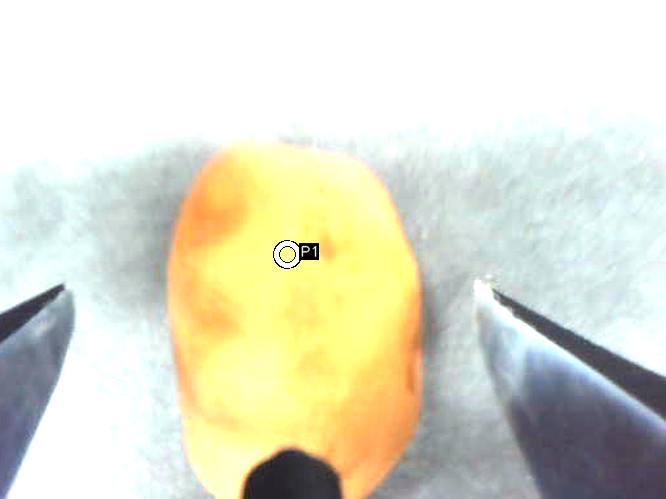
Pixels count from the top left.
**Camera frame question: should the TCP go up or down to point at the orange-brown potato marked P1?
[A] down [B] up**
[B] up

